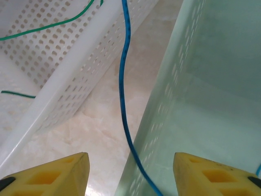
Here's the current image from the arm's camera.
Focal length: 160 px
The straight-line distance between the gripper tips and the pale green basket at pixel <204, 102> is 112 mm.
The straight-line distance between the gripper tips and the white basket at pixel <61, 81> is 61 mm.
